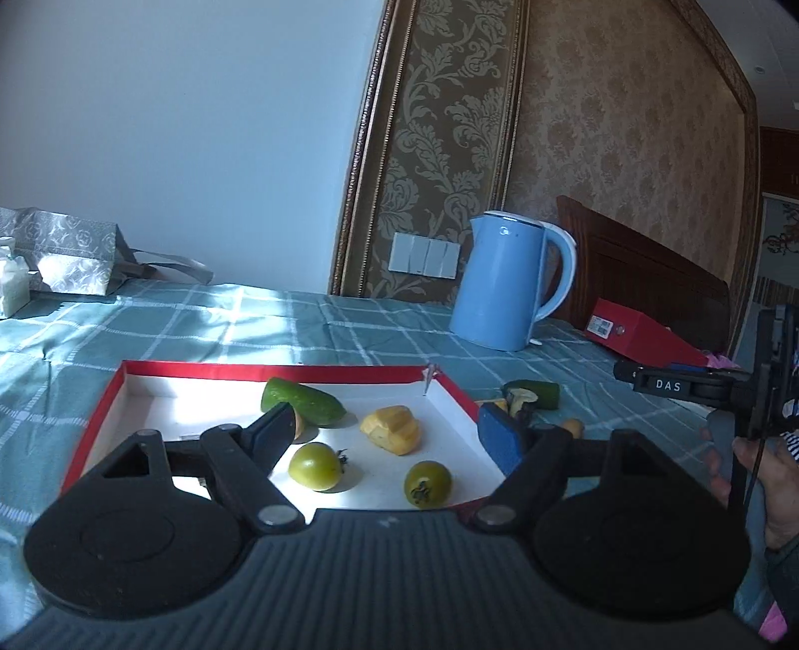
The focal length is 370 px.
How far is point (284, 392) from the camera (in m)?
0.296
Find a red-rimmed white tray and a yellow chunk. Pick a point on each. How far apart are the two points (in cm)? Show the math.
Red-rimmed white tray: pixel (173, 398), depth: about 29.3 cm
Yellow chunk: pixel (392, 427), depth: about 29.3 cm
Difference across the image: about 19.9 cm
Depth difference = 29.3 - 29.3 = 0.0 cm
Distance = sqrt(difference across the image^2 + depth difference^2) = sqrt(19.9^2 + 0.0^2) = 19.9 cm
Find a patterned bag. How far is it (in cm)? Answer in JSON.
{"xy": [76, 256], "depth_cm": 43.5}
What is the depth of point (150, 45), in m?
0.571
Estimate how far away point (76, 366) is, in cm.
28.6
